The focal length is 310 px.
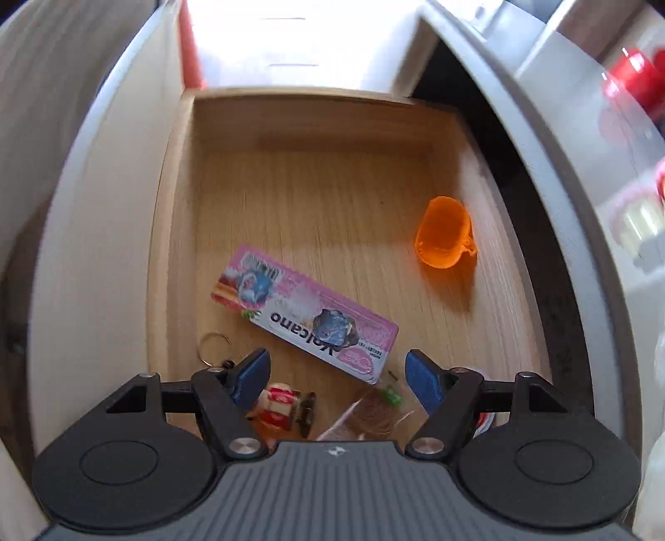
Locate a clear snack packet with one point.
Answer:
(369, 416)

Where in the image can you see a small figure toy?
(278, 405)

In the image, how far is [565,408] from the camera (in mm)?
61

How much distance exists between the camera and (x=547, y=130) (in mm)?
92

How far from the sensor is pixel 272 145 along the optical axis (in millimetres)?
244

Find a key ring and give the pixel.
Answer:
(213, 343)

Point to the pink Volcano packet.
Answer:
(303, 312)

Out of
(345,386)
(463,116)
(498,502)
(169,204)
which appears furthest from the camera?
(463,116)

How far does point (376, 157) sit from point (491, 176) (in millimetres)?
108

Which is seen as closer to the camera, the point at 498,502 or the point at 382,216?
the point at 498,502

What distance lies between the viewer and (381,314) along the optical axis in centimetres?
22.0

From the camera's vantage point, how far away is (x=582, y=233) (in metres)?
0.078

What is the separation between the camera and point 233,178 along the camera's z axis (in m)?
0.235

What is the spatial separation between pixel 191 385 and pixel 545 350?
0.198 m

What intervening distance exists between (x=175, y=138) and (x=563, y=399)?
241mm

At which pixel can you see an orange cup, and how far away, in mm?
[445,236], 228 mm

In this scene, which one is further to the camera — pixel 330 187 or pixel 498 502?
pixel 330 187

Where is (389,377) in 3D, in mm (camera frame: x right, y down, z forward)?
(36, 65, 202)

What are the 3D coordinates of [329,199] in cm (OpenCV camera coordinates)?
(-0.5, -6.6, 24.5)

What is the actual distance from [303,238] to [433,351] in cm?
12.8

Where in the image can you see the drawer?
(178, 232)

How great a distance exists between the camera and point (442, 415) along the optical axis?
69mm

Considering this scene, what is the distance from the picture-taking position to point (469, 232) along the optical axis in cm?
21.7
